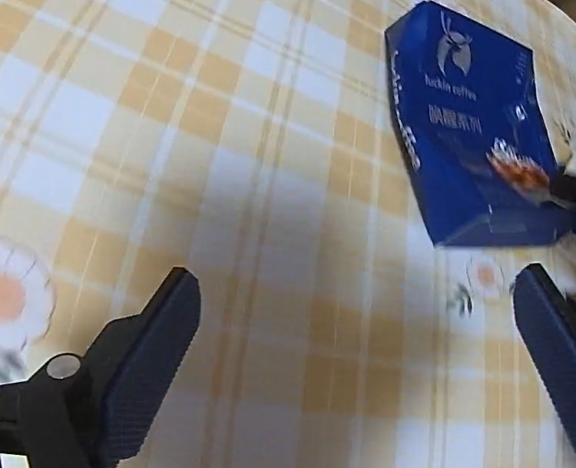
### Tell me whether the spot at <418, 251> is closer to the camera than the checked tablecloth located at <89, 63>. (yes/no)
No

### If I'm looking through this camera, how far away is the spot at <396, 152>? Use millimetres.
Approximately 255 millimetres

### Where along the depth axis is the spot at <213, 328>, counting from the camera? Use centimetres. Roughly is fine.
Approximately 18 centimetres

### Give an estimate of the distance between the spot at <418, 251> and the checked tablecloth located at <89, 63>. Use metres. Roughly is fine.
Approximately 0.18 metres

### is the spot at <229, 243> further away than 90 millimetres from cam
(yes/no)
Yes

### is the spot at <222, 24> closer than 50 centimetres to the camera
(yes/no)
Yes

